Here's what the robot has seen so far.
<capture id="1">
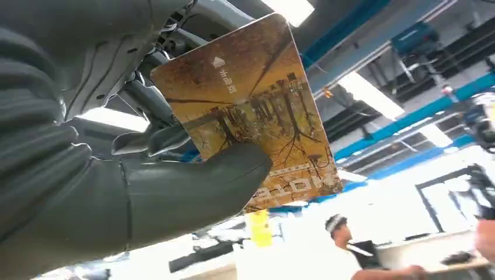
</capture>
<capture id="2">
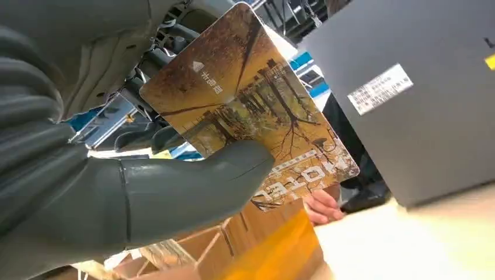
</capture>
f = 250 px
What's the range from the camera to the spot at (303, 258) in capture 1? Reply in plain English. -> The z-distance from the camera to the spot at (303, 258) in capture 1 is 554 mm.
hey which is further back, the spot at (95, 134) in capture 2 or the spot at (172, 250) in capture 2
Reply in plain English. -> Of the spot at (95, 134) in capture 2 and the spot at (172, 250) in capture 2, the camera is farther from the spot at (95, 134) in capture 2.
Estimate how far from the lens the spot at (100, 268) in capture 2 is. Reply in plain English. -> The spot at (100, 268) in capture 2 has a depth from the camera of 228 mm.
